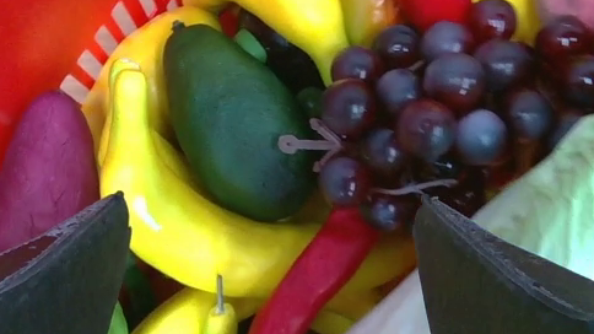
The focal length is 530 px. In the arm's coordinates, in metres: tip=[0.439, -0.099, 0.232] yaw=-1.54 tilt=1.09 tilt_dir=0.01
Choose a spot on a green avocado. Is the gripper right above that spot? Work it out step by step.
Green avocado: pixel (233, 117)
Where the gripper would land: (263, 224)
Gap right in the image: about -0.014 m
Gap up in the image: about 0.043 m
Image right, in the arm's axes = (cos(yaw), sin(yaw)) = (cos(-1.54), sin(-1.54)) = (0.031, -1.000)
Image up, in the arm's axes = (-sin(yaw), cos(yaw)) = (1.000, 0.031)
Move = gap right * image right + gap up * image up = -0.014 * (0.031, -1.000) + 0.043 * (1.000, 0.031) = (0.043, 0.015) m
Goal = tip + move = (0.439, -0.099) + (0.043, 0.015) = (0.482, -0.084) m
Distance to move = sqrt(0.043^2 + 0.015^2) = 0.046 m
Lined up (within 0.02 m)? 0.046 >= 0.02, so no
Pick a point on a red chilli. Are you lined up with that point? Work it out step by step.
Red chilli: pixel (298, 301)
Where the gripper would land: (263, 224)
Gap right in the image: about 0.015 m
Gap up in the image: about -0.031 m
Image right, in the arm's axes = (cos(yaw), sin(yaw)) = (cos(-1.54), sin(-1.54)) = (0.031, -1.000)
Image up, in the arm's axes = (-sin(yaw), cos(yaw)) = (1.000, 0.031)
Move = gap right * image right + gap up * image up = 0.015 * (0.031, -1.000) + (-0.031) * (1.000, 0.031) = (-0.031, -0.016) m
Goal = tip + move = (0.439, -0.099) + (-0.031, -0.016) = (0.408, -0.115) m
Distance to move = sqrt((-0.031)^2 + (-0.016)^2) = 0.035 m
Lined up (within 0.02 m)? 0.035 >= 0.02, so no
